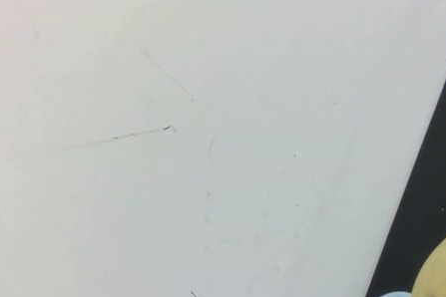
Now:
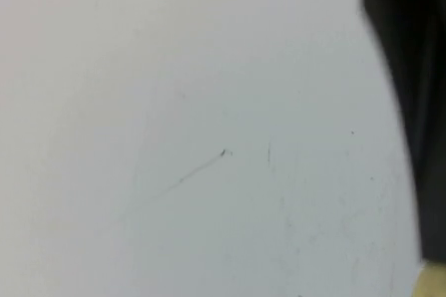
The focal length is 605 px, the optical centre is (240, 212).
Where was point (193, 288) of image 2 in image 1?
[88, 251]
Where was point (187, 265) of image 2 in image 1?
[90, 226]
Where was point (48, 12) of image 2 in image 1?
out of view
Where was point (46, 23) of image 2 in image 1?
out of view
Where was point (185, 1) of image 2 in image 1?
out of view
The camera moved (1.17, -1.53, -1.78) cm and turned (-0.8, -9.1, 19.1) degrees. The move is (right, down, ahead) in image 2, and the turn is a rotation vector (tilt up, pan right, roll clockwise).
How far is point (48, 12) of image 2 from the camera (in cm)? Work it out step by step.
In image 1: out of view, so can't triangulate
Estimated depth ≈ 48.6 cm
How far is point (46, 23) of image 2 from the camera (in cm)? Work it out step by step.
In image 1: out of view, so can't triangulate
Estimated depth ≈ 48.6 cm
